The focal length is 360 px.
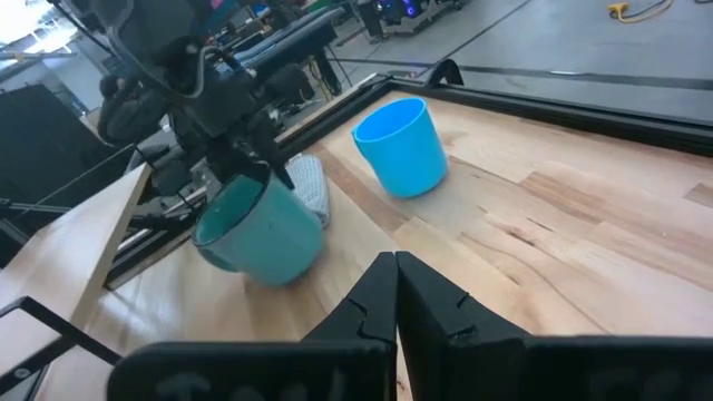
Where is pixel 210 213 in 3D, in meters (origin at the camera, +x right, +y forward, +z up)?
(-0.164, 0.402, -0.012)

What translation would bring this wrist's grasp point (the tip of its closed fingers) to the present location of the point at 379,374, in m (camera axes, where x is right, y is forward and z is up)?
(-0.008, -0.073, 0.001)

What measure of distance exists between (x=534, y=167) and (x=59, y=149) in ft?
14.050

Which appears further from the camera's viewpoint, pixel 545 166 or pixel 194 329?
pixel 194 329

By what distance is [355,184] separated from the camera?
20.50 inches

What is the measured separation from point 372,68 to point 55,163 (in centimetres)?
330.3

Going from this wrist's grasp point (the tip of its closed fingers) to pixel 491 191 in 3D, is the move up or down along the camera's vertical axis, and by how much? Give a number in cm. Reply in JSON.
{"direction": "up", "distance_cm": 3.1}

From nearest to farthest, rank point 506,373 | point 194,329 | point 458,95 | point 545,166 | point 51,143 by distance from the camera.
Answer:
point 506,373 < point 545,166 < point 194,329 < point 458,95 < point 51,143

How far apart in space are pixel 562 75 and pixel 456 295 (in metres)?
2.585

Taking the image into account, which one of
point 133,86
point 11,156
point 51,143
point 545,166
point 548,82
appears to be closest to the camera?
point 133,86

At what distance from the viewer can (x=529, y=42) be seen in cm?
277.0

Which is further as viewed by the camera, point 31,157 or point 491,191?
point 31,157

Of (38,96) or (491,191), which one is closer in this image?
(491,191)

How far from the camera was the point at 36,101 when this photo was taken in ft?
11.102

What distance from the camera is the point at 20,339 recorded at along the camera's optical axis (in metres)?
0.258

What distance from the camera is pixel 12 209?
22.44 inches

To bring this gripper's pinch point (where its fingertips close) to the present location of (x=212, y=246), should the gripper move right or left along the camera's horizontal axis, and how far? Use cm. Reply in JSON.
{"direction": "left", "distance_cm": 14.8}

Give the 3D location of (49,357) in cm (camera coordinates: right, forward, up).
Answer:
(-20.3, 23.6, -10.1)

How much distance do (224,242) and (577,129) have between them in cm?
38.1

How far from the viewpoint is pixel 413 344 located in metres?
0.082

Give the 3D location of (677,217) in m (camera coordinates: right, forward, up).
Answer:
(0.234, 0.262, -0.011)

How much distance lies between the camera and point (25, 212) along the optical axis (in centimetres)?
57.5

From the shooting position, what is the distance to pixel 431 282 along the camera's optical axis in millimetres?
82

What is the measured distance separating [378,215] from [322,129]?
1.138ft

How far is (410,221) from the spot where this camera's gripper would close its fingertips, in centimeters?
29.4

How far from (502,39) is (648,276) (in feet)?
10.909

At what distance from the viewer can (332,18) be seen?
1070 millimetres
